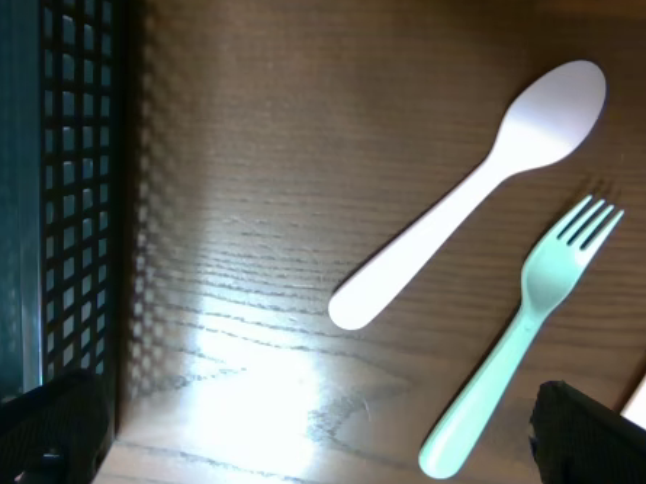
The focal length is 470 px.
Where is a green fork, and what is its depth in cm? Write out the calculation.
Pixel: (566, 249)
Opposite edges: (424, 472), (598, 200)
Apparent span = sqrt((598 - 424)^2 + (472 - 200)^2) = 323 px
Real span ≈ 16.1 cm
Distance from the camera = focal length * real span / apparent span = 470 * 16.1 / 323 = 23.4 cm
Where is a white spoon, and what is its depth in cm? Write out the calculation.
Pixel: (553, 112)
Opposite edges: (342, 327), (598, 70)
Apparent span = sqrt((598 - 342)^2 + (327 - 70)^2) = 363 px
Real span ≈ 16.2 cm
Distance from the camera = focal length * real span / apparent span = 470 * 16.2 / 363 = 21.0 cm
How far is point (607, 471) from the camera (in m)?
0.072
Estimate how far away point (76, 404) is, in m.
0.086
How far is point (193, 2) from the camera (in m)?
0.205
